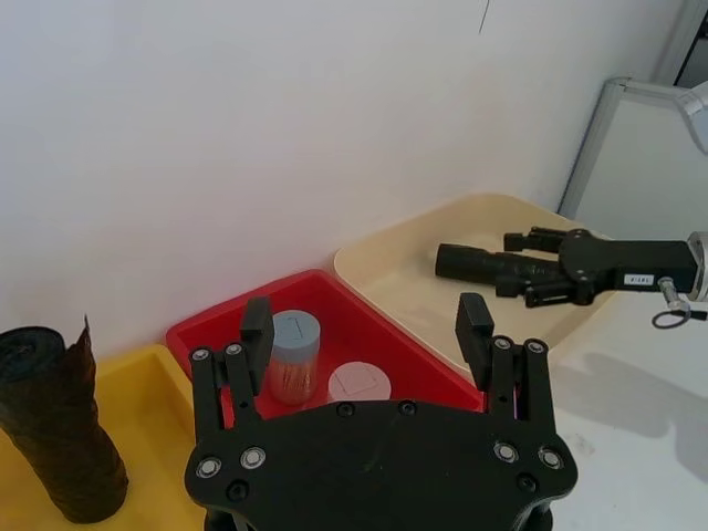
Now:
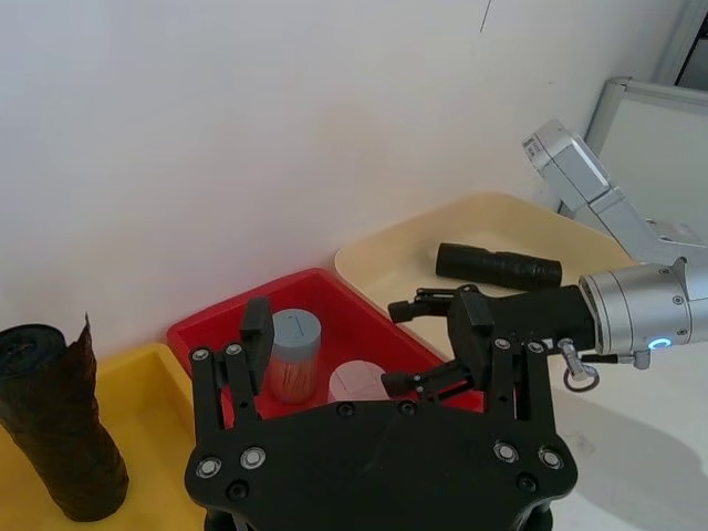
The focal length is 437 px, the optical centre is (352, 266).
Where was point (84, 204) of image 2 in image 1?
[83, 206]
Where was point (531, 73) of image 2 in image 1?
[530, 74]
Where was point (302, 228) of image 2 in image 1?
[301, 229]
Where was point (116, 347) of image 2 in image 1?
[116, 349]
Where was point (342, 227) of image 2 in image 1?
[341, 228]
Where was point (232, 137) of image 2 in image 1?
[231, 139]
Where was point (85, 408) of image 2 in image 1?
[84, 410]
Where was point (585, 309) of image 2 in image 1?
moved
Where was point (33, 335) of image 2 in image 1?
[32, 338]
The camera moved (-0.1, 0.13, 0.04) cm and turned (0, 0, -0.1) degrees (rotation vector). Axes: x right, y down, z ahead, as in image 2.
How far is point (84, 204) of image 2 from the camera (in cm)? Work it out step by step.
Match in image 1: (83, 206)
Lens distortion: small
With the camera's turn undone = (83, 206) rotated by (0, 0, 0.1) degrees = (83, 206)
Disparity in y = 206 - 204 = 2 px, too small to triangulate
Depth ≈ 30.9 cm
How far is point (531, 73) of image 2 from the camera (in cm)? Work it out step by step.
Match in image 1: (530, 74)
Lens distortion: small
With the camera's turn undone = (530, 74) rotated by (0, 0, 0.1) degrees = (530, 74)
Disparity in x = 530 - 531 = -1 px, too small to triangulate
Depth ≈ 64.6 cm
